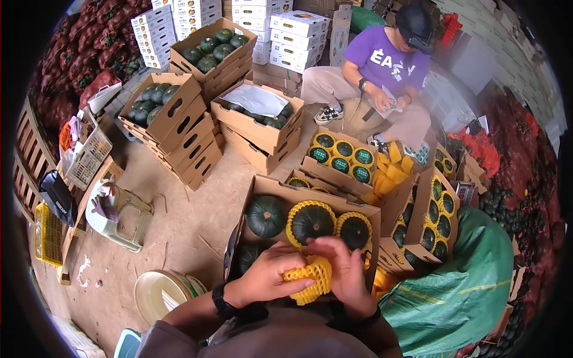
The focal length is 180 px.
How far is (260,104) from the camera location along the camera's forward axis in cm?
72.5

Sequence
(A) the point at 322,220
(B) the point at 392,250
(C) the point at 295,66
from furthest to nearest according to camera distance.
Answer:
(C) the point at 295,66 → (B) the point at 392,250 → (A) the point at 322,220

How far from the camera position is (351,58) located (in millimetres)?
729

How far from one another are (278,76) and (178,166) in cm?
91.3

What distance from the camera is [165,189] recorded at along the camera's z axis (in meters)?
0.81

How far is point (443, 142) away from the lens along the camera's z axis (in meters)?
1.22

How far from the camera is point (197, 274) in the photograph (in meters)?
0.65

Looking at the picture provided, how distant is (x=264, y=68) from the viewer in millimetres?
1139

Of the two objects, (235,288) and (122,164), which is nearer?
(235,288)

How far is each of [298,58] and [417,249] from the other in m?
1.16

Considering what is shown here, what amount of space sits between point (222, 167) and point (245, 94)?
1.329ft

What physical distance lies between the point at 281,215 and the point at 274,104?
52.4 cm

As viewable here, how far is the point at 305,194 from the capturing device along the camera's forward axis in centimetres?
44.1

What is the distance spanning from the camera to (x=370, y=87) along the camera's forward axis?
701 millimetres

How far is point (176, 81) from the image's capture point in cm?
52.9

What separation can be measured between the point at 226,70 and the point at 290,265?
2.581 feet

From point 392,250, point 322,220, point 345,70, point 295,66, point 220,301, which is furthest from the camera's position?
point 295,66

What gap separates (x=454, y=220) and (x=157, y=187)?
57.90 inches

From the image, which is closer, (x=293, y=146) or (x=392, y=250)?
(x=392, y=250)

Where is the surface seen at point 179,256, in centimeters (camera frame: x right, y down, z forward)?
(-51.5, 36.7, 66.3)

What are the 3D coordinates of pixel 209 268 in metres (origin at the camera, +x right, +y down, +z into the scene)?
(-0.356, 0.401, 0.660)

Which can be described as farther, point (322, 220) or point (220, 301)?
point (322, 220)

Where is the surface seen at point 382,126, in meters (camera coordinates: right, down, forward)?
(0.624, -0.343, 1.138)
